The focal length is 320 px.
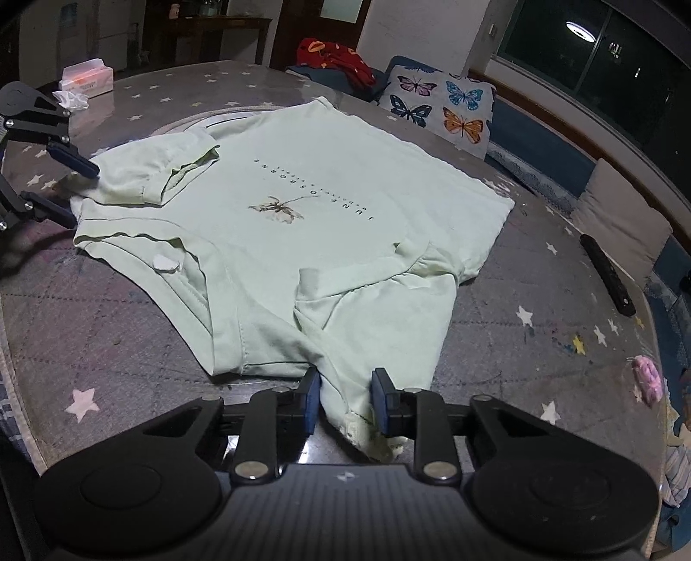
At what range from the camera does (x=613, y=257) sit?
1218 mm

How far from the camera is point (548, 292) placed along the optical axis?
0.987 feet

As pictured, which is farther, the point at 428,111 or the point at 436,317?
the point at 428,111

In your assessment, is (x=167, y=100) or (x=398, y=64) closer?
(x=167, y=100)

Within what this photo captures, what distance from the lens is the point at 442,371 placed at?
0.204 metres

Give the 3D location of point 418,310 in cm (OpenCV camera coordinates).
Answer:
(4.8, 0.8, 20.5)

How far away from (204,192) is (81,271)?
0.132 metres

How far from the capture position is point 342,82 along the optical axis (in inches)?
57.21

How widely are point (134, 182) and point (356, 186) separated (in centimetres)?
22.4

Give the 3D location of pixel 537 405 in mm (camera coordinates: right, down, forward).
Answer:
(145, 80, 202)

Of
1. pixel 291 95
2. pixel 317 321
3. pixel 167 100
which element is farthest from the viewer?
pixel 291 95

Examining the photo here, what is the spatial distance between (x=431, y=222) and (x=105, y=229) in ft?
0.986

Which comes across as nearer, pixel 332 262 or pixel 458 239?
pixel 332 262

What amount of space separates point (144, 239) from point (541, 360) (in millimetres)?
336

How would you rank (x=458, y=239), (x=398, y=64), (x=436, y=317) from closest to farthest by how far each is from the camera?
1. (x=436, y=317)
2. (x=458, y=239)
3. (x=398, y=64)

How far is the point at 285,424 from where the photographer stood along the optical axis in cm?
9.5

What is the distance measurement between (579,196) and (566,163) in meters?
0.201

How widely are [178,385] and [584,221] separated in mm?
1814

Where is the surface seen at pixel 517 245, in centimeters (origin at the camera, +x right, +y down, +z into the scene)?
(21.0, -6.5, 34.7)

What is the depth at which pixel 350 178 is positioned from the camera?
336mm

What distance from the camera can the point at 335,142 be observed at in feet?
1.298

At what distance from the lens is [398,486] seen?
1.99 inches

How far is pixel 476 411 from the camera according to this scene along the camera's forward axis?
81 mm
